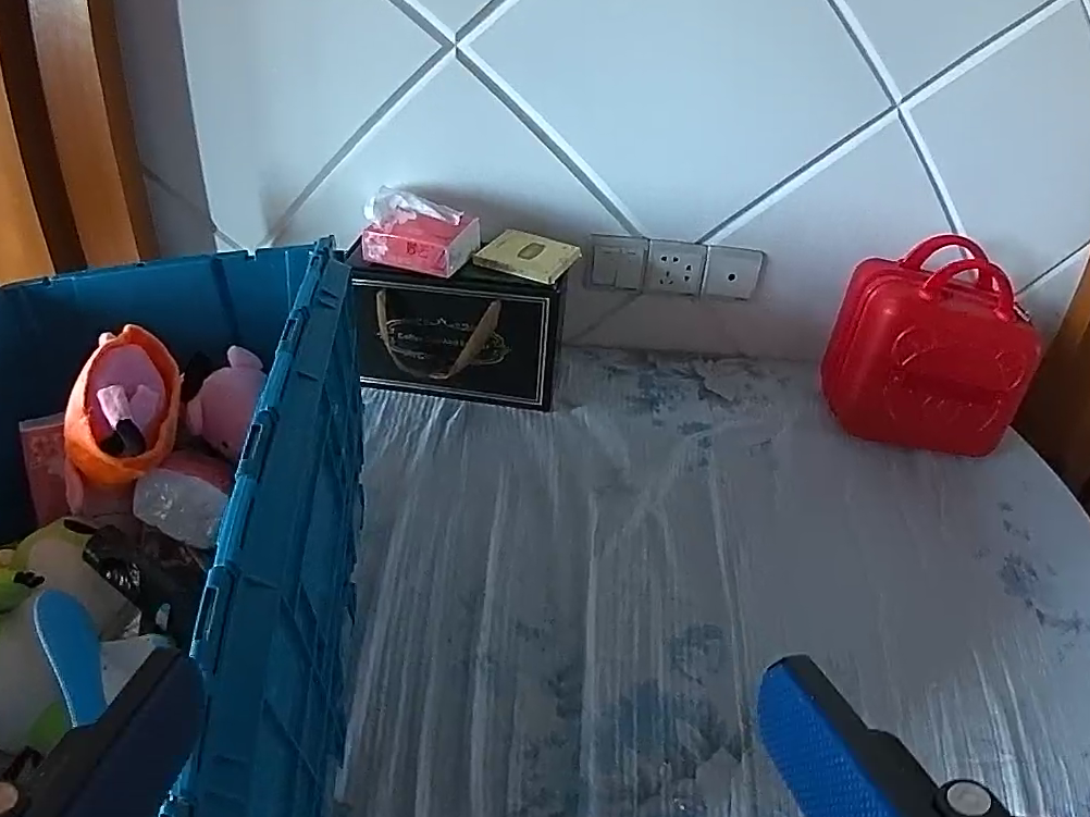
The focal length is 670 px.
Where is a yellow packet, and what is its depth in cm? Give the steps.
Pixel: (528, 256)
Edge pixels: (485, 244), (570, 268)
Span in pixels = √((570 - 485)² + (268 - 244)²) = 88 px
Actual span ≈ 11.1 cm
Distance = focal length × actual span / span in pixels = 670 × 11.1 / 88 = 84.5 cm
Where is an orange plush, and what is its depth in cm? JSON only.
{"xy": [120, 408], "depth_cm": 44.8}
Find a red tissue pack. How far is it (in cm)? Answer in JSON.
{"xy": [424, 236], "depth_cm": 75.1}
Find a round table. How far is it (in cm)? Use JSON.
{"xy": [696, 653], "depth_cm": 61.1}
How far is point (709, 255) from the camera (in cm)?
91.1
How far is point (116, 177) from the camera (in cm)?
70.9
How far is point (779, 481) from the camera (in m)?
0.782
